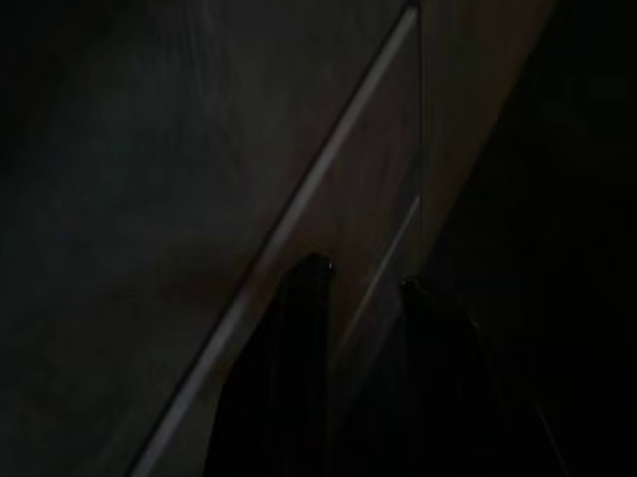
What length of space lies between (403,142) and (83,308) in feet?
0.847

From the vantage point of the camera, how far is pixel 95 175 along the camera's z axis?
0.133 meters

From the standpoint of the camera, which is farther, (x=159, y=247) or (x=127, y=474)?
(x=127, y=474)

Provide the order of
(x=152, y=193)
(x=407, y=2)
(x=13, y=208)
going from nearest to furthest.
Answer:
(x=13, y=208), (x=152, y=193), (x=407, y=2)

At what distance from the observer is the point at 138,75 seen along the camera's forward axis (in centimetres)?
12.9

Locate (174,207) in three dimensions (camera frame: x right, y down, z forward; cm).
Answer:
(-4.3, -0.9, 16.7)

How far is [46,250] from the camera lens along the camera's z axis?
131 mm

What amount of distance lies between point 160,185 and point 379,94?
0.162m

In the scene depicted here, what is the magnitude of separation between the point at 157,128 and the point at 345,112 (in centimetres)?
12.9

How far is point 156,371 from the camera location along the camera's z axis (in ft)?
0.681

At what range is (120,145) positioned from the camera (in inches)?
5.31

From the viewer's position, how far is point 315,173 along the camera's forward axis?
0.834 ft

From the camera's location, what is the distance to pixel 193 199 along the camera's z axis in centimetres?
17.5

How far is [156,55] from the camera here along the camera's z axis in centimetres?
13.0

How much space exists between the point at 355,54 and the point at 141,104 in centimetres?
12.9

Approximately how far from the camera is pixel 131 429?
8.26 inches

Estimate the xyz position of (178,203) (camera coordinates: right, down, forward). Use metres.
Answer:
(-0.042, -0.011, 0.168)

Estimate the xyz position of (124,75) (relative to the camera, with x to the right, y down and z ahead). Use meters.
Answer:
(-0.044, -0.037, 0.125)

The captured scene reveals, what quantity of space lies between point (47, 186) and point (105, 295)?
0.045 meters

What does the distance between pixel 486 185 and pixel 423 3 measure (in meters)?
0.553

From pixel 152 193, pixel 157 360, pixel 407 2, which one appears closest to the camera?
pixel 152 193

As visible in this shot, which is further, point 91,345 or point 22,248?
point 91,345

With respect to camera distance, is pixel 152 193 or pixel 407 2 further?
pixel 407 2
